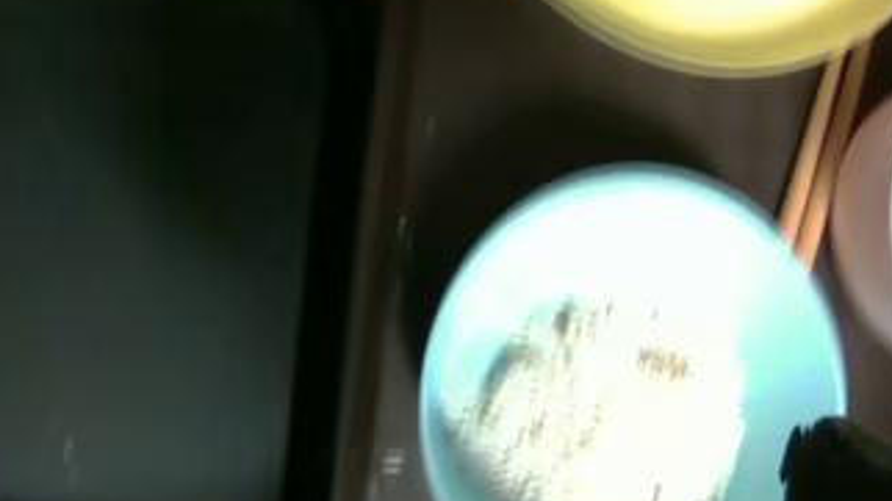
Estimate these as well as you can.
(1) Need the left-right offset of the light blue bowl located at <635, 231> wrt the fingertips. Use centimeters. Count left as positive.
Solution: -8.0
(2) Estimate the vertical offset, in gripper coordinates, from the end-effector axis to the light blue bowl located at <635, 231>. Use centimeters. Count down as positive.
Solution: 7.4
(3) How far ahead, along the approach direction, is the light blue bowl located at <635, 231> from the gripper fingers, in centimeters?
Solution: 17.1
